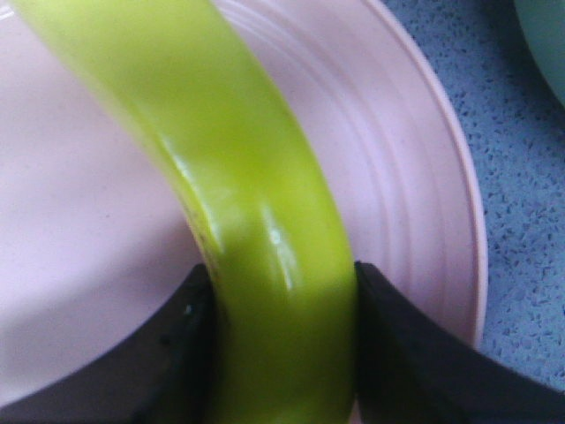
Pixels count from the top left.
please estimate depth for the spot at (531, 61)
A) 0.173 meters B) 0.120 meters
A
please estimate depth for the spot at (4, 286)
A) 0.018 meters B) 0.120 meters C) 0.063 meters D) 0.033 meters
B
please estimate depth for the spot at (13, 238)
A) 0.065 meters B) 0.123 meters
B
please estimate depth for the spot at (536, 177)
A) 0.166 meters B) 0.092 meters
A
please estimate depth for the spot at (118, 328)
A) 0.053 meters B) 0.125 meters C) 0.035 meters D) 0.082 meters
B
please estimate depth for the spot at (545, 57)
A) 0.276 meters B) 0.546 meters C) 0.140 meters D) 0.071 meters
C
